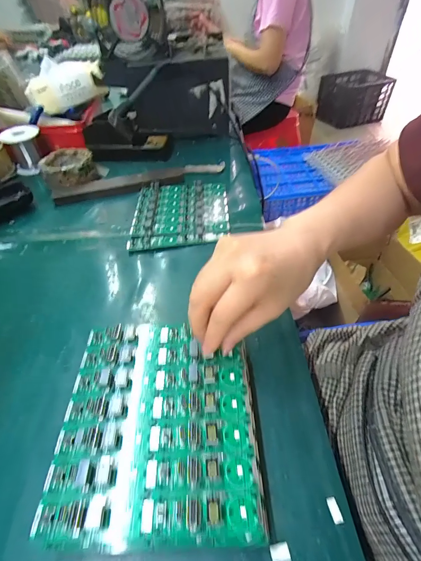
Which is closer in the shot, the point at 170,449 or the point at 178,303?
the point at 170,449

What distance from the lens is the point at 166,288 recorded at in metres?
0.353

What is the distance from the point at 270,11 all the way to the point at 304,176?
2.357 feet

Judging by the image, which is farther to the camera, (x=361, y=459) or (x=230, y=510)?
(x=361, y=459)

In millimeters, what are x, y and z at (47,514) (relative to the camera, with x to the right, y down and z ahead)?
(-100, 143, 186)

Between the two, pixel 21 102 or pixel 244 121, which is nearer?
pixel 21 102

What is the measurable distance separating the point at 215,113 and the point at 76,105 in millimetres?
277

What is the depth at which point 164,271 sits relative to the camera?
1.207 feet

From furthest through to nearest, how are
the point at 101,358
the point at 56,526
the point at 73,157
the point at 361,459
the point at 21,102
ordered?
the point at 21,102 > the point at 73,157 > the point at 361,459 > the point at 101,358 > the point at 56,526

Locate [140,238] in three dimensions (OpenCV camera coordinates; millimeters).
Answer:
(-93, -56, 403)

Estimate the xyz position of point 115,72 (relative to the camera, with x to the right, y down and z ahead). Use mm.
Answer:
(-174, -383, 556)

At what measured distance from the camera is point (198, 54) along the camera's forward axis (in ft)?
1.873

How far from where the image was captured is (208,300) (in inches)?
8.90

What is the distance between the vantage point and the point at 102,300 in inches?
13.39

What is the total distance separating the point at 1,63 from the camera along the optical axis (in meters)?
0.546

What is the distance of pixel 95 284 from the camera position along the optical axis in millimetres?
354

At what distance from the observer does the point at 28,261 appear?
396 mm

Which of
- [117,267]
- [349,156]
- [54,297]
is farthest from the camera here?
[349,156]

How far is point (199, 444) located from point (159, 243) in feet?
0.838

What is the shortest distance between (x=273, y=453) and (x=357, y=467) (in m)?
0.119

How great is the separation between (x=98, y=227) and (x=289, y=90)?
1324mm

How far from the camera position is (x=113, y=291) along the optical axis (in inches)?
13.79

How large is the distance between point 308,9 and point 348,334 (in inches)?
61.59
